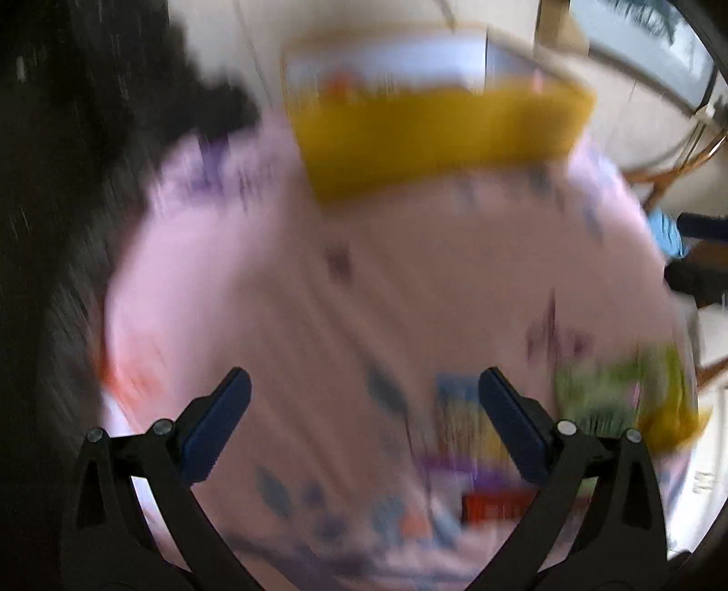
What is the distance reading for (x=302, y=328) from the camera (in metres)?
0.215

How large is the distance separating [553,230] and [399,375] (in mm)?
210

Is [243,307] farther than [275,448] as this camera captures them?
Yes

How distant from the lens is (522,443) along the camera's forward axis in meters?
0.069

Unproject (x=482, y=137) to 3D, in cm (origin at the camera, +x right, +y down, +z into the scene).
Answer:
(11.0, -14.0, 21.2)

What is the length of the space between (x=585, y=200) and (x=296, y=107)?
1.074ft

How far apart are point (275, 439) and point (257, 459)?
0.079ft

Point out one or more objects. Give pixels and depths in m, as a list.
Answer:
- yellow box [436,137]: 0.207 m
- pink tablecloth [318,296]: 0.226 m

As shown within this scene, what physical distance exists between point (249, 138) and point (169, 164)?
14.9cm

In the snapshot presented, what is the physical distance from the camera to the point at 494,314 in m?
0.203

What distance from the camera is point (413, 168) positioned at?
23.6 cm

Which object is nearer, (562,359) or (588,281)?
(562,359)

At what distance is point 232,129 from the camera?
1.115 ft

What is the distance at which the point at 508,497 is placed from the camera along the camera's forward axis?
0.453ft

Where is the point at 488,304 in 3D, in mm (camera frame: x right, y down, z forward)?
(100, 12, 207)

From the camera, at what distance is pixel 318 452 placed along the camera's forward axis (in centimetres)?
17.1

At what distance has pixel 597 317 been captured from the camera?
18.7 centimetres

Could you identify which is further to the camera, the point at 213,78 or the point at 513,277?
the point at 213,78
